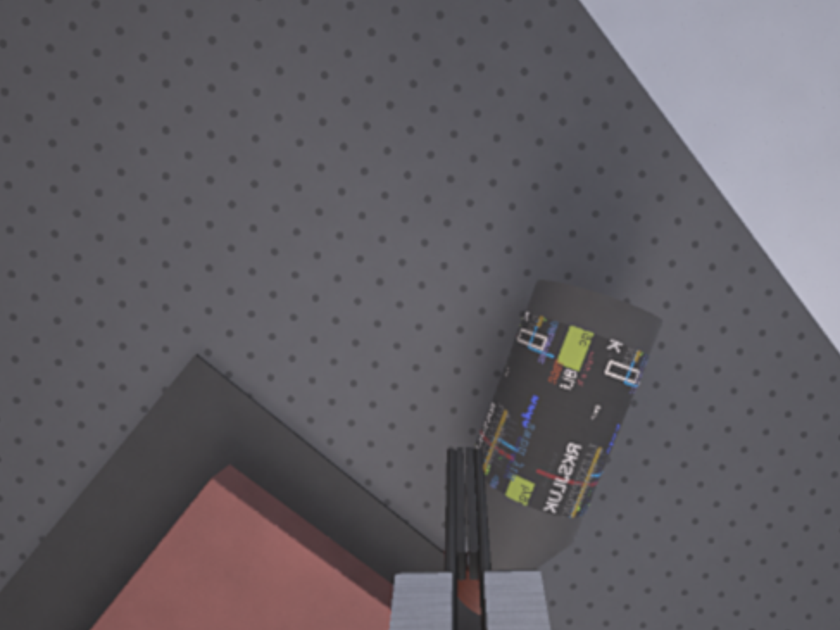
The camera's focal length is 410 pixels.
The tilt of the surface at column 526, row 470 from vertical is 68°.
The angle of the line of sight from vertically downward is 4°.
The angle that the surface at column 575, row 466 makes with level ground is 14°.
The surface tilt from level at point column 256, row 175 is 0°.
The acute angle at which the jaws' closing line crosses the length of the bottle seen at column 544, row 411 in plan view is 69°.
